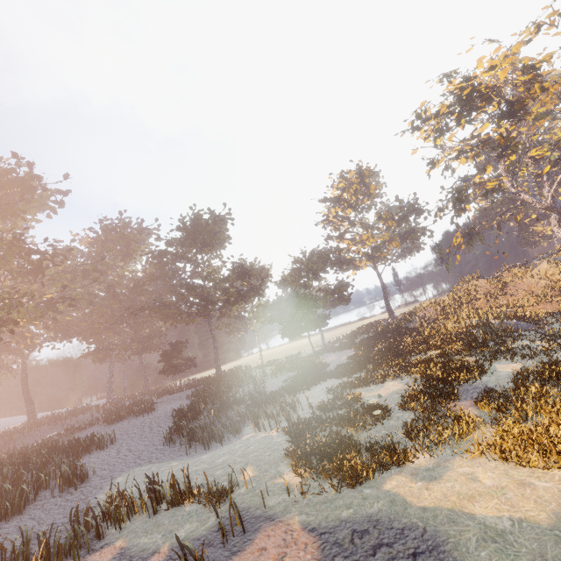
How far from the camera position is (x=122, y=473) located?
16797 mm

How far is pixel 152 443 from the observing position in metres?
21.7

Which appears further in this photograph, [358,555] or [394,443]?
[394,443]

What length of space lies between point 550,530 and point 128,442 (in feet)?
88.4

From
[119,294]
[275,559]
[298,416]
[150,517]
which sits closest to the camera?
[275,559]

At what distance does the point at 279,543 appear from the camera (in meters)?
7.46

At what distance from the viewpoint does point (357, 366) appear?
23.2 metres

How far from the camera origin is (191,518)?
9.77m

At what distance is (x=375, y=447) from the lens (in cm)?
1095

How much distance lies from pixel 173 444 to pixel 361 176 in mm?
53589

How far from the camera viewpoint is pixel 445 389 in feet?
45.0

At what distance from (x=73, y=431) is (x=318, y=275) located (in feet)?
143

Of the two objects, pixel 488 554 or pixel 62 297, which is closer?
pixel 488 554

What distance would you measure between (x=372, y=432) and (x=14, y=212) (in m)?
40.6

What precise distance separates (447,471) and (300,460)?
5.23 meters

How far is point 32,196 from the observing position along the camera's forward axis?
36031 mm

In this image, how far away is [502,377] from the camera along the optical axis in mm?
13836

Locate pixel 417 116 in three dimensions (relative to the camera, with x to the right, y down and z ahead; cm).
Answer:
(1339, -1604, 2738)

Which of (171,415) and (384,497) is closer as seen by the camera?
(384,497)

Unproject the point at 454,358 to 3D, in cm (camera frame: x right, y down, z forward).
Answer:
(1150, 513, 1853)

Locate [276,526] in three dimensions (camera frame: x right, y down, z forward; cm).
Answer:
(-11, 714, 815)

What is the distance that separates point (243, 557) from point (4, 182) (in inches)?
1745

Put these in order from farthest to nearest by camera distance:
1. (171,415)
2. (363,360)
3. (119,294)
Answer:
(119,294) → (171,415) → (363,360)
